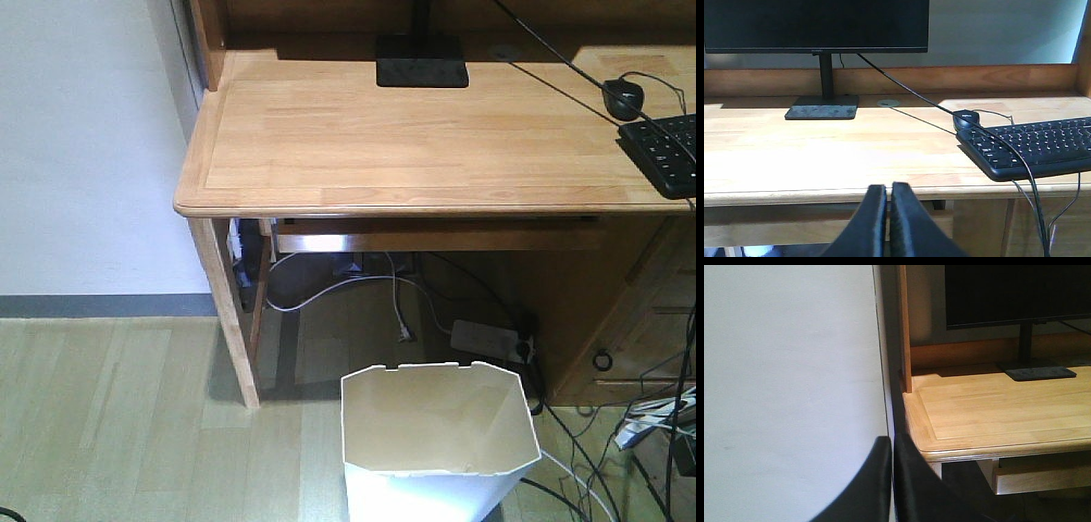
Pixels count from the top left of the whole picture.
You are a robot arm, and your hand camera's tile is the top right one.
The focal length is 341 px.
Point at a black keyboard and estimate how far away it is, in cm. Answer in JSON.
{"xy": [1039, 145], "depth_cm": 63.3}
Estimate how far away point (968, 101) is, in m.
0.961
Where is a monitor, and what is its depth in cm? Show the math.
Position in the image: (811, 11)
Opposite edges: (704, 44), (926, 44)
Apparent span = 926 − 704 = 222 px
Physical span ≈ 53.4 cm
Distance from the camera = focal length × physical span / apparent span = 341 × 53.4 / 222 = 82.0 cm
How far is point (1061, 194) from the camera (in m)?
0.565
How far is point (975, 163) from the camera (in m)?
0.625
